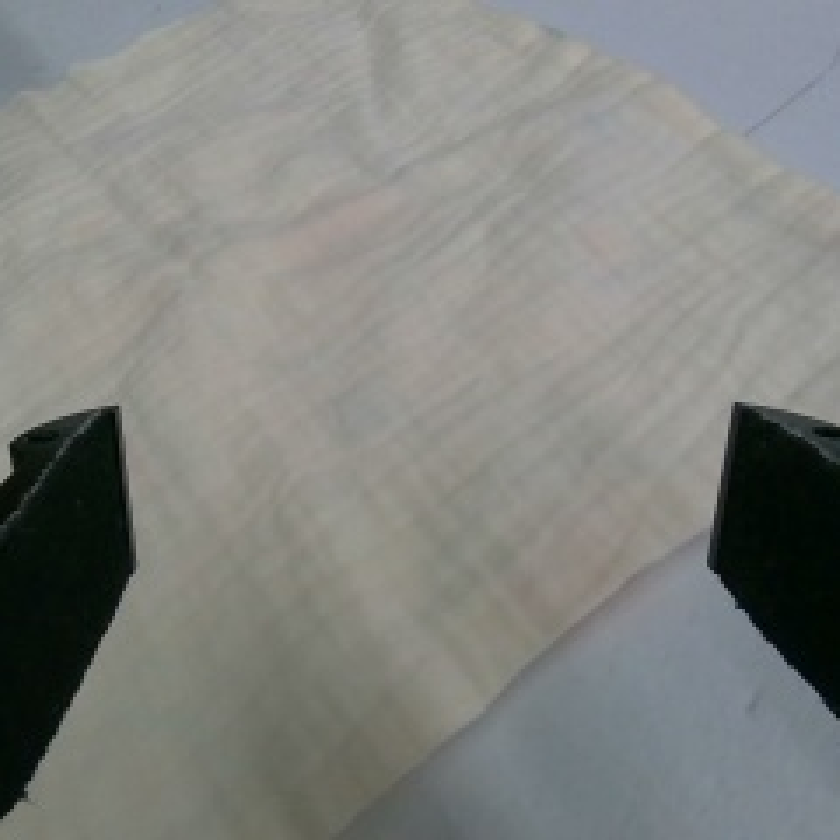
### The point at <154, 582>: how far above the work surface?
roughly 0.0 cm

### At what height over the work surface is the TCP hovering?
roughly 5.7 cm

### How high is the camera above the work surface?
roughly 15.2 cm

